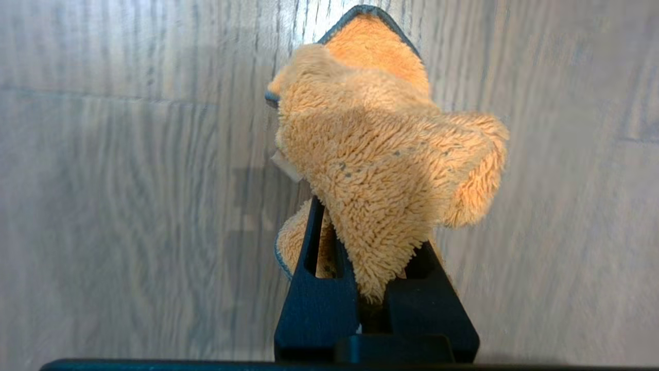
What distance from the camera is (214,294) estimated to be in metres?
0.223

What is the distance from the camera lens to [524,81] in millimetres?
211

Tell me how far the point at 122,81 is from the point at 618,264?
1.190 ft

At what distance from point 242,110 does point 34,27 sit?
0.393 feet

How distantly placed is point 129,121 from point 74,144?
36 mm

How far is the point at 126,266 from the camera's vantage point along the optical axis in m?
0.215

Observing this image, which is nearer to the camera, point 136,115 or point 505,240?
point 136,115

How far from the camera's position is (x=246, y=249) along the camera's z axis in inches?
8.60

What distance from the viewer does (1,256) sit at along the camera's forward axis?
20.7 cm

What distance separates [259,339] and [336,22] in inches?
8.52

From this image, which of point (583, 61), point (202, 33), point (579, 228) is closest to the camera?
point (202, 33)

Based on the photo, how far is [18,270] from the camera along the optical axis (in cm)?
21.0

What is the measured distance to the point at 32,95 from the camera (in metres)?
0.189

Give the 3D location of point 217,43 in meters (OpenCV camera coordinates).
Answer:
(-0.066, -0.081, 0.191)

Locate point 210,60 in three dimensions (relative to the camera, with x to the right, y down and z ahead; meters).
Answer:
(-0.070, -0.072, 0.193)

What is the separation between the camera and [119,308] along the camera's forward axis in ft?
0.723

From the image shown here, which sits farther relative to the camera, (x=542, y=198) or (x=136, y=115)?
(x=542, y=198)

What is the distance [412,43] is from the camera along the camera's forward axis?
20.1 cm

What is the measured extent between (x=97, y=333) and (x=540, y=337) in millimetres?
324

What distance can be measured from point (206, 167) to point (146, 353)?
145 mm

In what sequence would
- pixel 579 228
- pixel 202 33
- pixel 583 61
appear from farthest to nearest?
pixel 579 228 → pixel 583 61 → pixel 202 33

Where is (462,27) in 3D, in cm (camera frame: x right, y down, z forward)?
(8.0, -9.5, 20.0)
